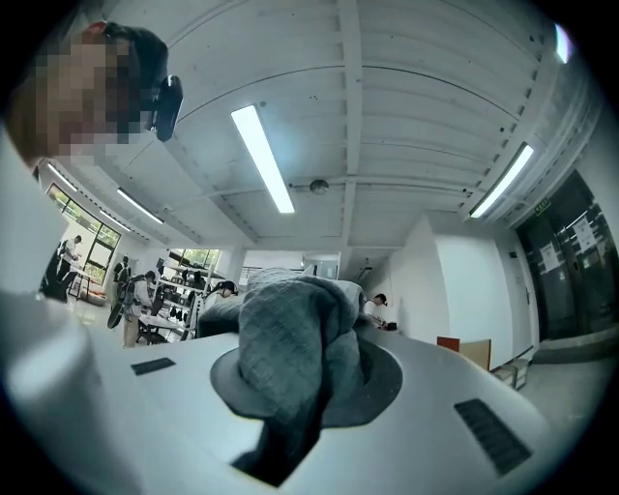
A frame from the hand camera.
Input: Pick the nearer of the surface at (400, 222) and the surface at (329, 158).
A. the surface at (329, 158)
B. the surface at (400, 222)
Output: A.
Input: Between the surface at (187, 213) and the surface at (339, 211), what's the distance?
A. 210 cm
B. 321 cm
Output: B.
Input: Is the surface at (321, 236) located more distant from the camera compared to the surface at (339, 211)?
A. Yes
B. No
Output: A.
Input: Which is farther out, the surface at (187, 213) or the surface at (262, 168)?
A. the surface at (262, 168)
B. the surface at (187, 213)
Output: B.
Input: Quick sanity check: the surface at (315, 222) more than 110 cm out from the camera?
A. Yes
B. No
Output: A.
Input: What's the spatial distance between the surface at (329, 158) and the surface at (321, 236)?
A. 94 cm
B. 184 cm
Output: B.
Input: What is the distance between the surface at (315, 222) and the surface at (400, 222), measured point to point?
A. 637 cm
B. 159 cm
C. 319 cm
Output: B.
